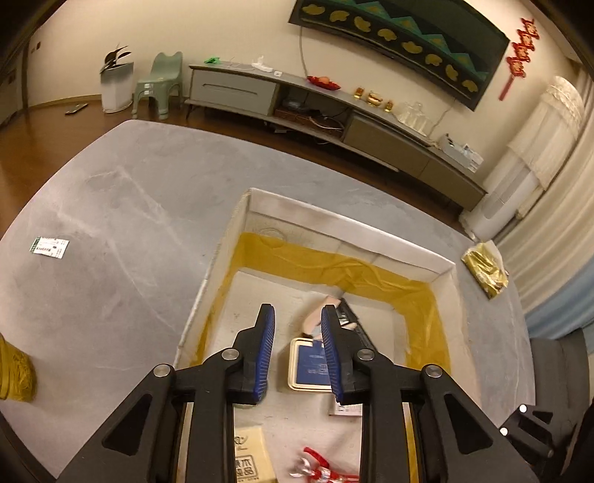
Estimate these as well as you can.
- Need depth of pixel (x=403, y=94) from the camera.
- about 122.3 centimeters
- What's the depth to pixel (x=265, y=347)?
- about 8.8 centimeters
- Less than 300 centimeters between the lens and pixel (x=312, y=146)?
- yes
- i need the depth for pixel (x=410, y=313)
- about 25.7 centimeters
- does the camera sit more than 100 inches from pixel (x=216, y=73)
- no
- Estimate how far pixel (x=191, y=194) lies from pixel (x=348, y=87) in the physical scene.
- about 155.0 centimeters
